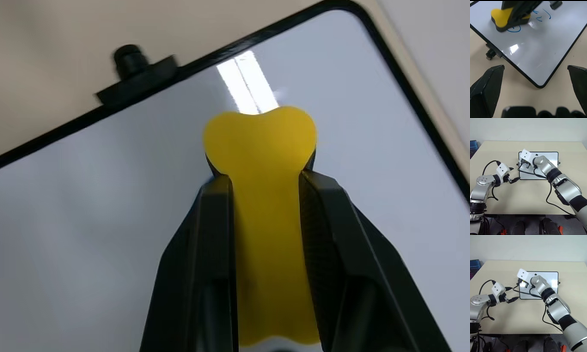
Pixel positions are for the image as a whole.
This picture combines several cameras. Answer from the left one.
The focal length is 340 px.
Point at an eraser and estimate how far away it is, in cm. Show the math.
Position in the image: (262, 208)
Endpoints: (259, 114), (268, 339)
Apparent span = sqrt((268 - 259)^2 + (339 - 114)^2) = 225 px
Real span: about 6.1 cm
Distance from the camera = focal length * real span / apparent span = 340 * 6.1 / 225 = 9.2 cm
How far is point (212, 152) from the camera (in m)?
0.100
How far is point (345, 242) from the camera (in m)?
0.066
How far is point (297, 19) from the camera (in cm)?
12.6
